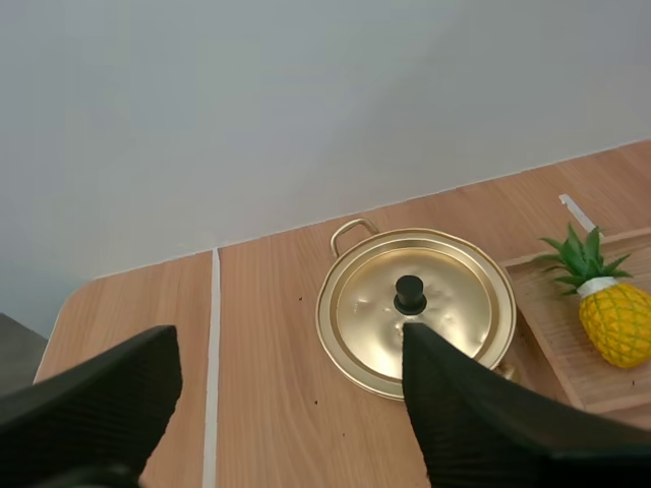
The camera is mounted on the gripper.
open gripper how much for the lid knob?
2.2cm
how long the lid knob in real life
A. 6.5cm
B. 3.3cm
B. 3.3cm
